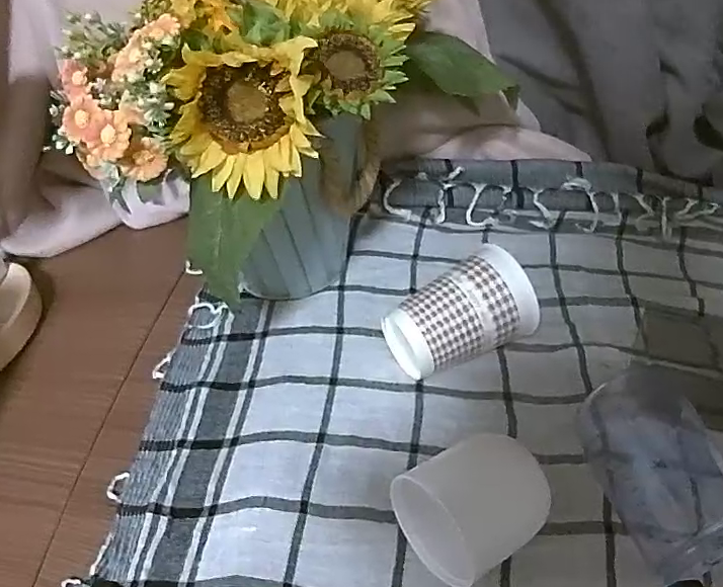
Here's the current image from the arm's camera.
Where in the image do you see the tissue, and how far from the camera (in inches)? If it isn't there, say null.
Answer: null
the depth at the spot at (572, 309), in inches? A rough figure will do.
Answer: I'd estimate 19 in.
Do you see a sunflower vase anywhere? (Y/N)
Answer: Y
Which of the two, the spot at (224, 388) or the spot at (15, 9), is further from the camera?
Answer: the spot at (15, 9)
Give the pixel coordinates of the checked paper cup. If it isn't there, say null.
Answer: (462, 312)
